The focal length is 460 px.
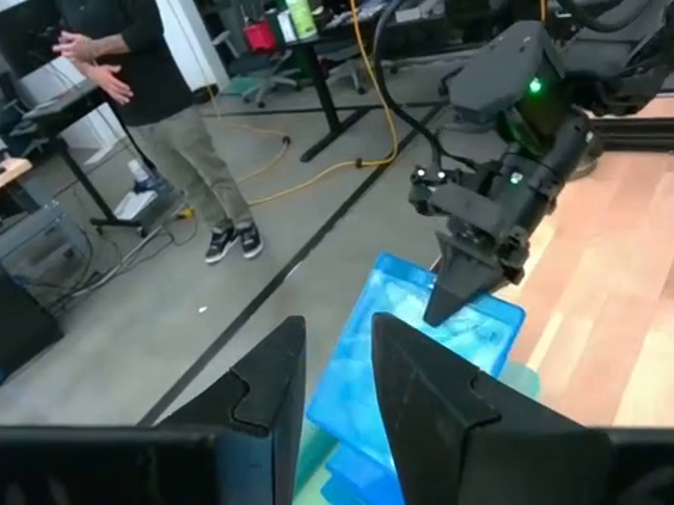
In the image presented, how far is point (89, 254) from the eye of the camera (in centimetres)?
309.6

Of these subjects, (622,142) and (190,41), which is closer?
(622,142)

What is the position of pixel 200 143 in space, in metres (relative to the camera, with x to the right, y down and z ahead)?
(-0.643, -0.509, 2.083)

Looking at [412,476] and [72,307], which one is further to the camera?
[72,307]

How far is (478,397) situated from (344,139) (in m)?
3.39

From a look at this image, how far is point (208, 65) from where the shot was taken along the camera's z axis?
4.96 m

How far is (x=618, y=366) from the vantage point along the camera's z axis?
19.91 inches

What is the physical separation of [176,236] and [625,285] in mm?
2827

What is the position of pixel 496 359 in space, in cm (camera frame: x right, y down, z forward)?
(12.7, 8.6, 37.5)

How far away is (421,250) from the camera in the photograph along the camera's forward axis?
212.5cm

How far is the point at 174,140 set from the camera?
2020 millimetres

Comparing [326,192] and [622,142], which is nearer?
[622,142]

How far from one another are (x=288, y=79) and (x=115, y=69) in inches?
126.63

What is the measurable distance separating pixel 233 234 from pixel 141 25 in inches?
51.49

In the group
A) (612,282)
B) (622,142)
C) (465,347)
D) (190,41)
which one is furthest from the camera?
(190,41)

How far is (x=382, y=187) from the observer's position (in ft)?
8.68

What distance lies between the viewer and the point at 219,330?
6.984 feet

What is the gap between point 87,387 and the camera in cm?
208.1

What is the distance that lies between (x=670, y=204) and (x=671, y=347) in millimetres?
253

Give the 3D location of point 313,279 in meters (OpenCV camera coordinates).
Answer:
(-0.117, 0.133, 2.200)

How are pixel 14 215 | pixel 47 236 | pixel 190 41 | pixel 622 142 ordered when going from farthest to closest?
1. pixel 190 41
2. pixel 47 236
3. pixel 14 215
4. pixel 622 142

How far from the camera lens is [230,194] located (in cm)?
234.5

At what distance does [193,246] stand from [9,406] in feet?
4.27
